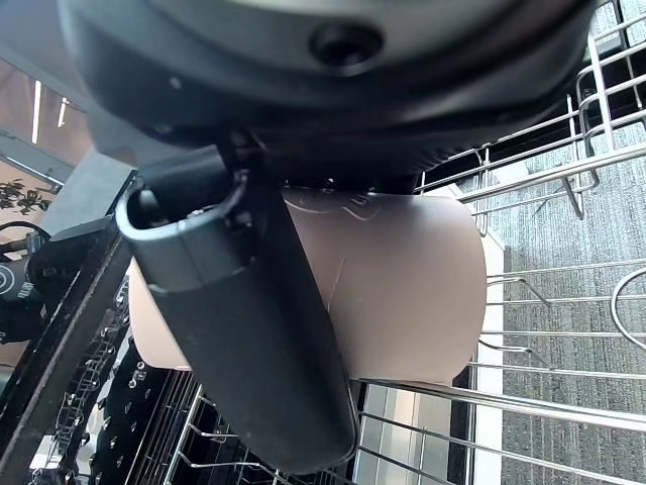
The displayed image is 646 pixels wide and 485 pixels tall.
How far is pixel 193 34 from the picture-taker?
0.043 m

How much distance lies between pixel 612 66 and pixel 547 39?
280 mm

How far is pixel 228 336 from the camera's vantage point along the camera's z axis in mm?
65

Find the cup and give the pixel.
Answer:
(404,284)

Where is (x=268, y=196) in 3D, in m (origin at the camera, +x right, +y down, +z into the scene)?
(-0.010, -0.011, 0.061)

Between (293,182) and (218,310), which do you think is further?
(293,182)

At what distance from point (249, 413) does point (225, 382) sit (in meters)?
0.011

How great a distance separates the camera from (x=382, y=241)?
0.291ft

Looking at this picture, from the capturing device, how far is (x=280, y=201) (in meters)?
0.064

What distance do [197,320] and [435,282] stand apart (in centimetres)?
6.5

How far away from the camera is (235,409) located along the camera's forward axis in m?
0.074

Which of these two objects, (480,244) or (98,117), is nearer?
(98,117)

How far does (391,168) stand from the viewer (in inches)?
2.95

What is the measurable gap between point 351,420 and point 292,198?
0.068m

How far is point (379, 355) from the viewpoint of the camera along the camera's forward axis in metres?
0.087

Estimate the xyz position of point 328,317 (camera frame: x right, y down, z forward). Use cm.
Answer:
(0.2, 1.7, 8.1)

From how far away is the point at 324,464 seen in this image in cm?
8.7
